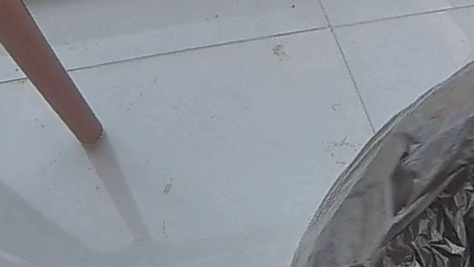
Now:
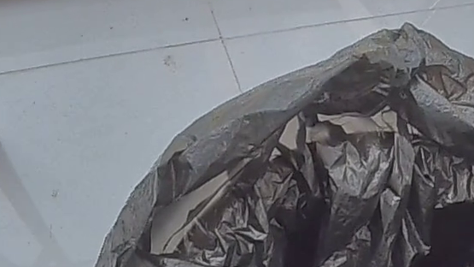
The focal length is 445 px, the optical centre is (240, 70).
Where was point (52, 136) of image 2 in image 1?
[162, 129]
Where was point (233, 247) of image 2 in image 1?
[430, 262]
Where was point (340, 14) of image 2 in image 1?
[448, 1]
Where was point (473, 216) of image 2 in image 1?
out of view
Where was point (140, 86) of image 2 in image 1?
[251, 77]
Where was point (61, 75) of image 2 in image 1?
[168, 65]
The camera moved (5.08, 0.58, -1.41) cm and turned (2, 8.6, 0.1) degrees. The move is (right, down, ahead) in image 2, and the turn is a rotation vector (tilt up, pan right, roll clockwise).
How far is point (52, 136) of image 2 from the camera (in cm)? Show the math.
Match in image 1: (162, 129)
Lens distortion: too large to triangulate
Depth ≈ 43.3 cm
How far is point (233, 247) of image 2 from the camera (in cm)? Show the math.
Match in image 1: (430, 262)
Lens distortion: too large to triangulate
Depth ≈ 17.0 cm
